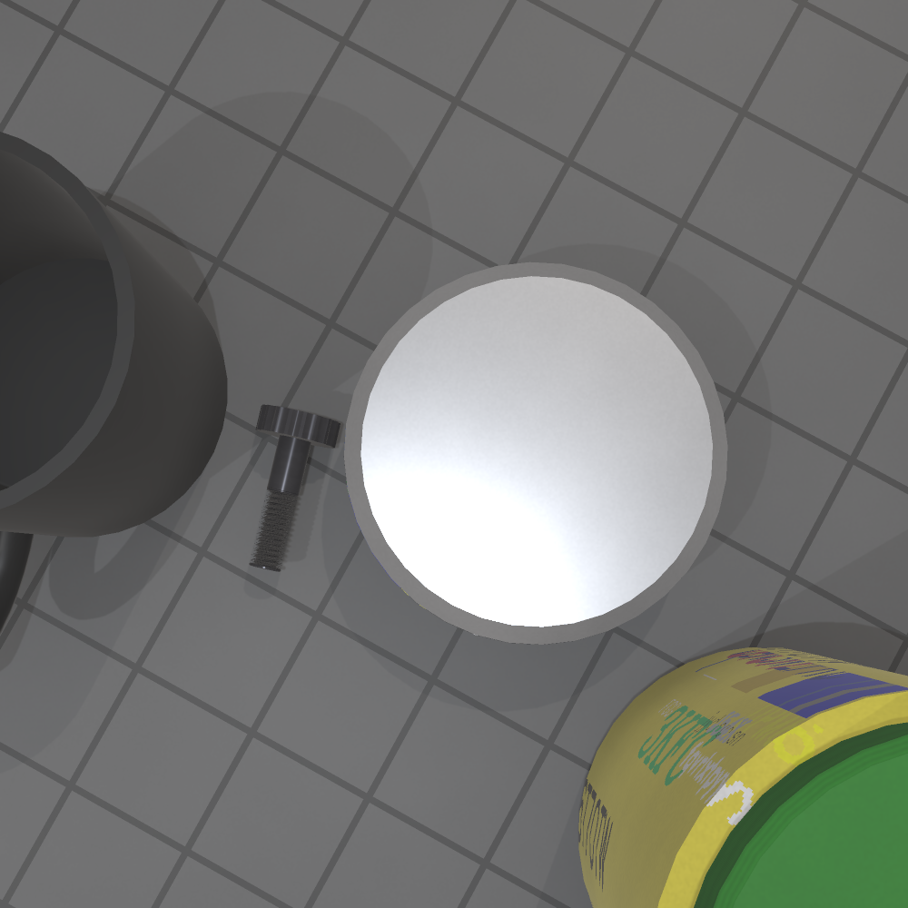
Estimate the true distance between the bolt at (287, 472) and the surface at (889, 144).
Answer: around 16.8 cm
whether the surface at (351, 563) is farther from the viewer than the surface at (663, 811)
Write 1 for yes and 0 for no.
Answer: 1
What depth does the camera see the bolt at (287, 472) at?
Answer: around 34.0 cm
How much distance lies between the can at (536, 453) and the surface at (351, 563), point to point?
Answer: around 6.0 cm
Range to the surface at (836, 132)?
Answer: around 36.0 cm
